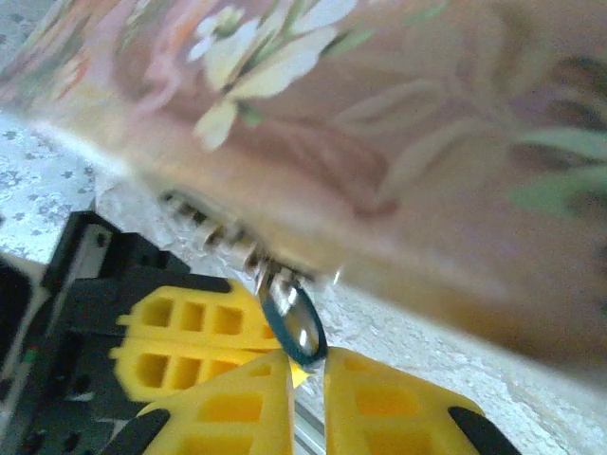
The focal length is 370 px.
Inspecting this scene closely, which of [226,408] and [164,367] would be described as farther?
[164,367]

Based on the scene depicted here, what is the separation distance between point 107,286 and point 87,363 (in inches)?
1.05

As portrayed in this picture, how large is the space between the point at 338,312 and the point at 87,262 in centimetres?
16.3

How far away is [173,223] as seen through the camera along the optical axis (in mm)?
393

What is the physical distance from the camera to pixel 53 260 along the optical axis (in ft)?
0.476

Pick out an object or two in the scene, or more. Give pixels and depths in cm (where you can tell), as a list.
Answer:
- padlock (296, 322): 9.2 cm
- pink flowered lid (380, 123)

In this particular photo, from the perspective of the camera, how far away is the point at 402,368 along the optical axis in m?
0.233

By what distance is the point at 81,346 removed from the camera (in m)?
0.129

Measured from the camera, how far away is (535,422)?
0.608 feet

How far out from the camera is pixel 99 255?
15.7cm

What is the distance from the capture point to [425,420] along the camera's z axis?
60mm

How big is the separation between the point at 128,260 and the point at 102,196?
1.309ft

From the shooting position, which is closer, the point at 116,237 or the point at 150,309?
the point at 150,309

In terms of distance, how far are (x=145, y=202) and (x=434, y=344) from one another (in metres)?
0.349

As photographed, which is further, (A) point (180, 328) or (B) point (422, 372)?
(B) point (422, 372)

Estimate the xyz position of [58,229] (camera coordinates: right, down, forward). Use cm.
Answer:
(-38.6, 0.3, 57.5)

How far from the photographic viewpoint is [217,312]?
13.4 centimetres

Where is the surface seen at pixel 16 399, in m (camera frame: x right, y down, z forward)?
(-0.093, 0.056, 0.119)
